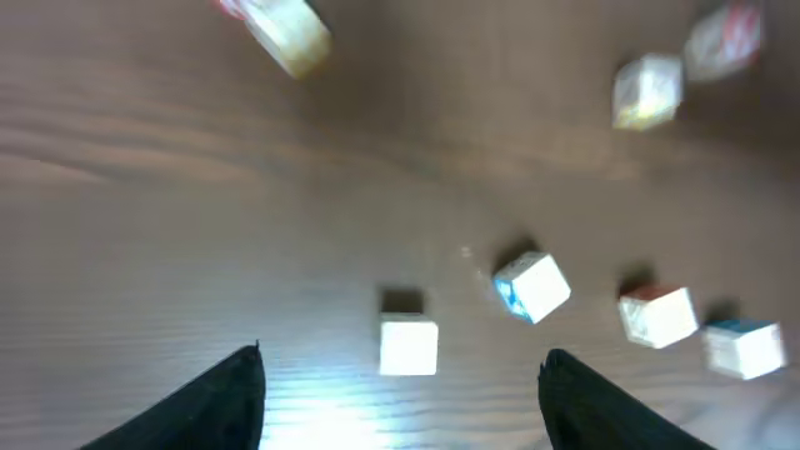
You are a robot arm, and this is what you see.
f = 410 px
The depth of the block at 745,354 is 27.9 cm.
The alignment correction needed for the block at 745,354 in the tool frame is 23.8 cm right and 13.1 cm down.
